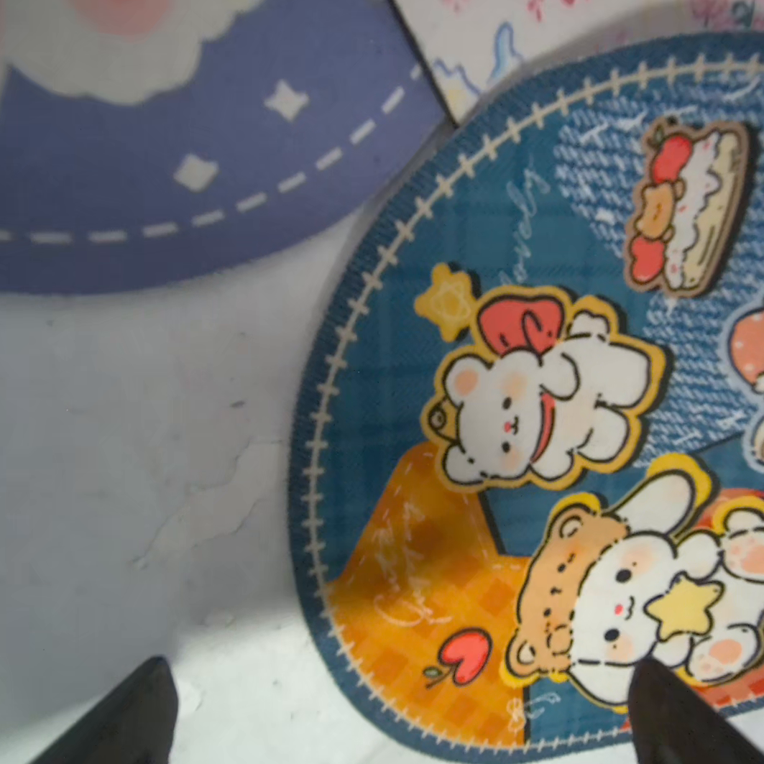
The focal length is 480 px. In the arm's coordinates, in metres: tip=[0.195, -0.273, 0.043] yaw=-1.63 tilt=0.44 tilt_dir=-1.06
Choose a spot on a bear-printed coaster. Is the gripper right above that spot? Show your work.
Bear-printed coaster: pixel (701, 281)
Going straight down, the gripper lands at: (374, 608)
Error right in the picture ≈ 0.072 m
Error up in the picture ≈ 0.072 m
Picture right, in the arm's axes = (cos(yaw), sin(yaw)) = (cos(-1.63), sin(-1.63)) = (-0.059, -0.998)
Picture up, in the arm's axes = (-sin(yaw), cos(yaw)) = (0.998, -0.059)
Move = error right × picture right + error up × picture up = 0.072 × (-0.059, -0.998) + 0.072 × (0.998, -0.059) = (0.068, -0.076) m
Target = tip + move = (0.195, -0.273) + (0.068, -0.076) = (0.263, -0.349) m
Distance to move = √(0.068² + (-0.076)²) = 0.102 m
Lined up (within 0.02 m)? 0.102 ≥ 0.02, so no
